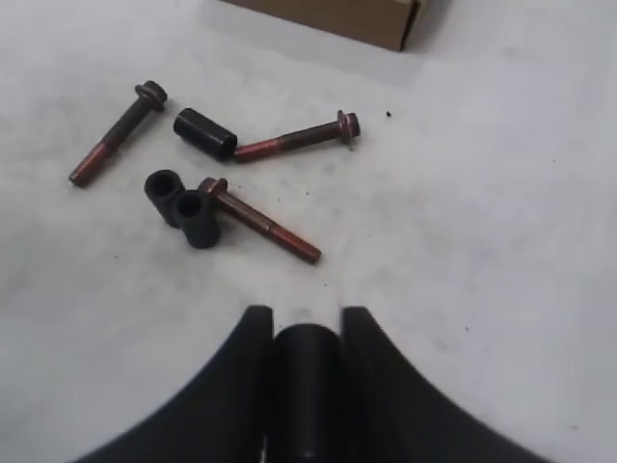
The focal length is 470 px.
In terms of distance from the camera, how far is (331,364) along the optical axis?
102 mm

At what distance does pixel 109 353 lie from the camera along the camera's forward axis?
0.743 ft

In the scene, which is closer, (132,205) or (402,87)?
(132,205)

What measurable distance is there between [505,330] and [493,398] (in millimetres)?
34

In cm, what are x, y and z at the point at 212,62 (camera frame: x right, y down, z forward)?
(-6.5, -10.0, 31.9)

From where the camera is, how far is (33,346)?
227mm

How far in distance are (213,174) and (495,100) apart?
184 millimetres

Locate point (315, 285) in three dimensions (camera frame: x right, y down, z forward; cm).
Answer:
(0.3, 3.9, 24.3)

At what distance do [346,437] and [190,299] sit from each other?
0.158 m

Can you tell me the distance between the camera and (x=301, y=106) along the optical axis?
0.301m

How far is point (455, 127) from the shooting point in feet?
0.963

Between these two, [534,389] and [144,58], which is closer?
[534,389]

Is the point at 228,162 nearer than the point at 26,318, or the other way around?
the point at 26,318

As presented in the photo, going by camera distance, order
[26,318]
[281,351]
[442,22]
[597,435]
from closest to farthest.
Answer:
1. [281,351]
2. [597,435]
3. [26,318]
4. [442,22]

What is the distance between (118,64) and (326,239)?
188mm

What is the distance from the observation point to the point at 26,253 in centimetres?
25.0

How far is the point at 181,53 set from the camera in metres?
0.322

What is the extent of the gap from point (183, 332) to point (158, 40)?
0.206 meters

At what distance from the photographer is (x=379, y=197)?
26.9cm

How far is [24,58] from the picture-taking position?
1.045ft

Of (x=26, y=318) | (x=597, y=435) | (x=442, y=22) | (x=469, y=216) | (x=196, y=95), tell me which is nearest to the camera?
(x=597, y=435)

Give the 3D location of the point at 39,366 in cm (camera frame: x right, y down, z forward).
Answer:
(-12.7, 7.3, 22.3)

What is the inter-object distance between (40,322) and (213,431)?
206 mm
